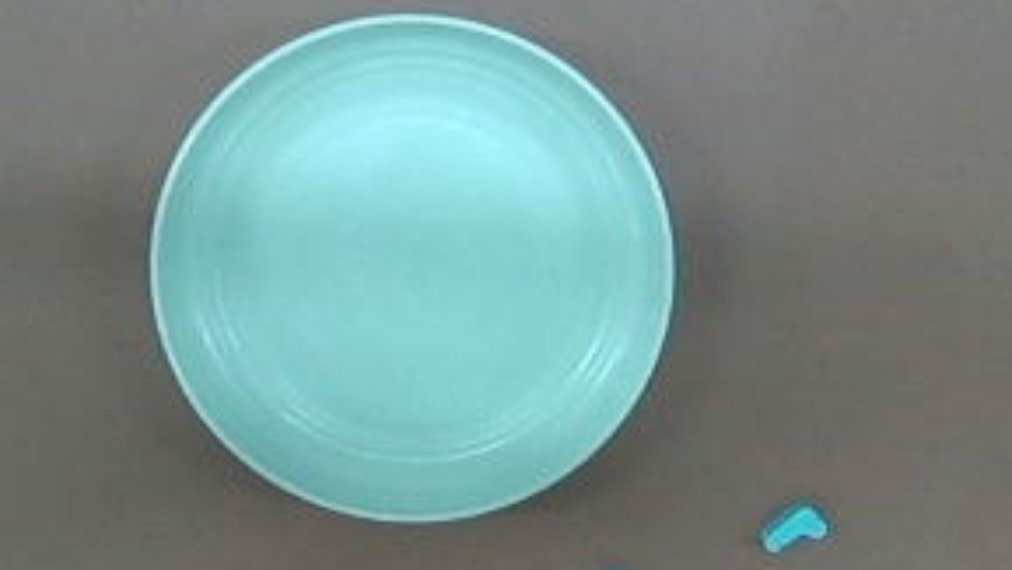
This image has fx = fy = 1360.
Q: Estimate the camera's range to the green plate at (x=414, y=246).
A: 534 mm.
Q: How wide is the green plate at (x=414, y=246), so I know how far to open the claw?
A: 197 mm.
